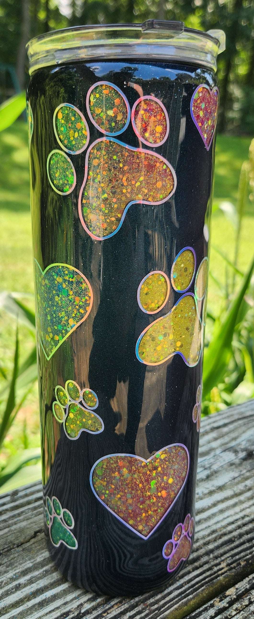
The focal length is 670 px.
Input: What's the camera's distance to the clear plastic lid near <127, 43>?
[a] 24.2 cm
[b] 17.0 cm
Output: a
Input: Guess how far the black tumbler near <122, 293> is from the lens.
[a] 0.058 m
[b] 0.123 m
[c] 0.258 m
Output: c
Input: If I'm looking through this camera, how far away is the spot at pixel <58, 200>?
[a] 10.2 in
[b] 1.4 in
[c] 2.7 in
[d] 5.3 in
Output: a
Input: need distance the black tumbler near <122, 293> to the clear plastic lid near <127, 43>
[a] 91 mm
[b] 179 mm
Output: a
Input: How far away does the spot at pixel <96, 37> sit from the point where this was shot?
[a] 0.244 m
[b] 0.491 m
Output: a
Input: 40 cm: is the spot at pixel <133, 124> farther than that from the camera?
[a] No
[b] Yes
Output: a
